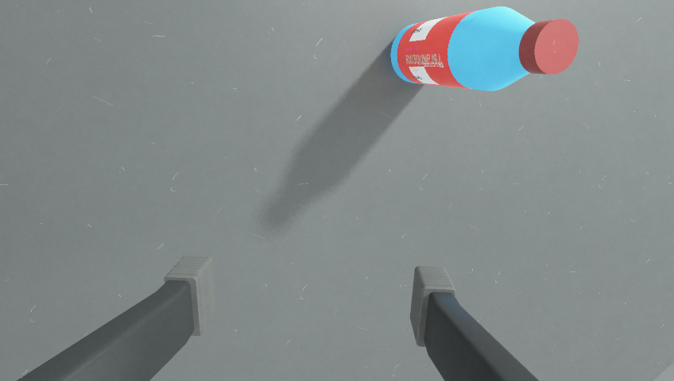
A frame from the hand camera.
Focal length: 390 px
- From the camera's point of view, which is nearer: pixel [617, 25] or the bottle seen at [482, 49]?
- The bottle seen at [482, 49]
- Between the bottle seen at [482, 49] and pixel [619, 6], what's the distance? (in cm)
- 30.2 centimeters
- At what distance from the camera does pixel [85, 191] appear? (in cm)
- 34.2 centimeters
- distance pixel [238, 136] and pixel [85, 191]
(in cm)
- 14.2 centimeters
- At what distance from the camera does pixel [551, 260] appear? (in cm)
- 51.9 centimeters
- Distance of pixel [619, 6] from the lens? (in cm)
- 42.8 centimeters
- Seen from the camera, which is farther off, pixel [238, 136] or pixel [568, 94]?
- Pixel [568, 94]
